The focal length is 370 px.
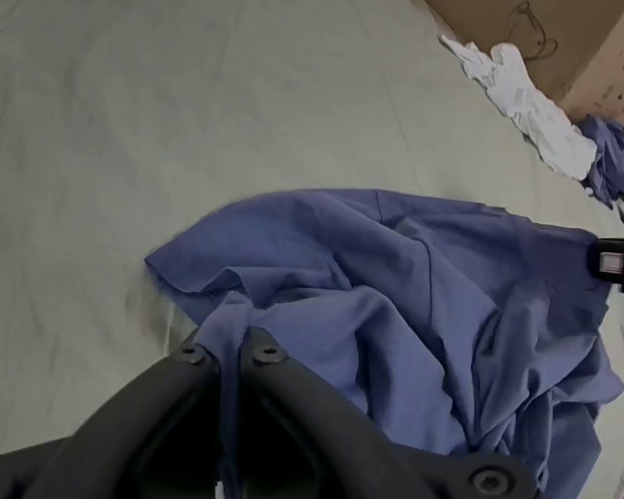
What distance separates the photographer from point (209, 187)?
27.7cm

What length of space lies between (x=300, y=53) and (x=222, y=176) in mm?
248

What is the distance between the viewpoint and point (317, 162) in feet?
1.099

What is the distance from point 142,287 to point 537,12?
0.843 metres

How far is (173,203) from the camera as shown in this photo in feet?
0.843

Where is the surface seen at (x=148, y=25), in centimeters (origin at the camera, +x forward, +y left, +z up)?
(35.1, 18.9, 26.5)

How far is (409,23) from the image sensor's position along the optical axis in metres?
0.657

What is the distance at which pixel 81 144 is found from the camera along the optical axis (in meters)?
0.246

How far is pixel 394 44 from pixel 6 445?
0.696 meters

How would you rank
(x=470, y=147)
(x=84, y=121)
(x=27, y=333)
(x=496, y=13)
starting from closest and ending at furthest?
(x=27, y=333) < (x=84, y=121) < (x=470, y=147) < (x=496, y=13)

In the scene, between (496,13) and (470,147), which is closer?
(470,147)

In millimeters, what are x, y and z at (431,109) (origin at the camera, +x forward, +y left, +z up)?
(477, -173, 184)

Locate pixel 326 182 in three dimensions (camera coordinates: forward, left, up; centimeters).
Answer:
(32.8, -1.4, 5.9)

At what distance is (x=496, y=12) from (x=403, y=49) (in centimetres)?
34.6

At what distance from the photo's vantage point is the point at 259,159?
0.310 metres

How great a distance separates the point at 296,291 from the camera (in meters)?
0.244

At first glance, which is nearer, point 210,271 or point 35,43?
point 210,271

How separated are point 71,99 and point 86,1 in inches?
8.41

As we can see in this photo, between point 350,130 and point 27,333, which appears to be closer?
point 27,333

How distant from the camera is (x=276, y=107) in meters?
0.355

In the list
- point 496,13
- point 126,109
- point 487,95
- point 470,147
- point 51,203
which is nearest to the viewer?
point 51,203

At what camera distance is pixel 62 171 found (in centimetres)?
22.9

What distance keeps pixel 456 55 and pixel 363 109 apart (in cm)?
39.9
